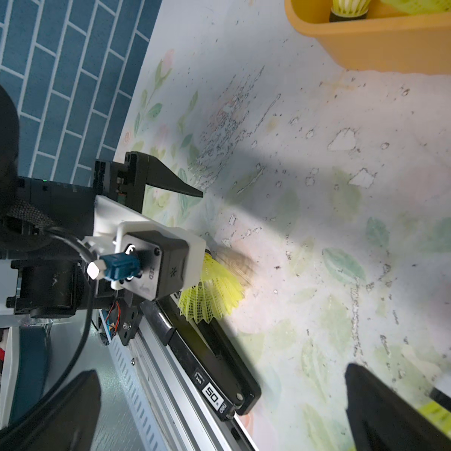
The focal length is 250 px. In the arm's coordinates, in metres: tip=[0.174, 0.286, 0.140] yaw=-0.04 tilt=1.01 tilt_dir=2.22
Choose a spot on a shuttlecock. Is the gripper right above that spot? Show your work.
Shuttlecock: pixel (208, 301)
Spot straight below the gripper: (347, 343)
Error right in the picture ≈ -0.135 m
Error up in the picture ≈ 0.027 m
Picture right, in the arm's axes = (cos(yaw), sin(yaw)) = (cos(-0.04), sin(-0.04)) = (0.999, -0.040)
Picture up, in the arm's axes = (-sin(yaw), cos(yaw)) = (0.040, 0.999)
Move = error right × picture right + error up × picture up = -0.135 × (0.999, -0.040) + 0.027 × (0.040, 0.999) = (-0.134, 0.032) m
New position = tip + move = (0.174, 0.286) + (-0.134, 0.032) = (0.040, 0.318) m
Length of the move = √((-0.134)² + 0.032²) = 0.138 m
Lined up (within 0.02 m)? 0.138 ≥ 0.02, so no
